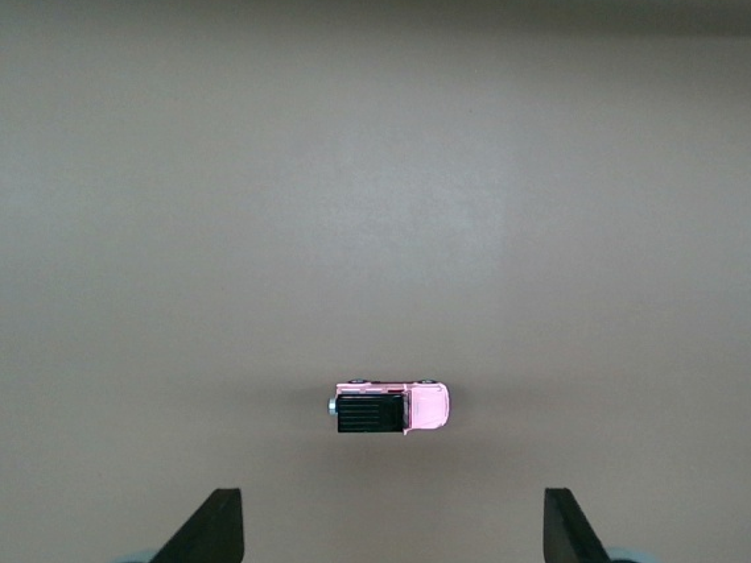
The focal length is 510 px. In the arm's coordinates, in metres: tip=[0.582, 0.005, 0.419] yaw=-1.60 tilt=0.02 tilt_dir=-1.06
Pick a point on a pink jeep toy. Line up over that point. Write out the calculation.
Pink jeep toy: pixel (364, 405)
Where the gripper would land: (411, 330)
Offset right in the picture ≈ -0.050 m
Offset up in the picture ≈ -0.071 m
Picture right, in the arm's axes = (cos(yaw), sin(yaw)) = (cos(-1.60), sin(-1.60)) = (-0.029, -1.000)
Picture up, in the arm's axes = (-sin(yaw), cos(yaw)) = (1.000, -0.029)
Move = offset right × picture right + offset up × picture up = -0.050 × (-0.029, -1.000) + (-0.071) × (1.000, -0.029) = (-0.070, 0.052) m
Goal = tip + move = (0.582, 0.005) + (-0.070, 0.052) = (0.512, 0.057) m
Distance to move = √((-0.070)² + 0.052²) = 0.087 m
Lined up already (within 0.02 m)? 0.087 ≥ 0.02, so no
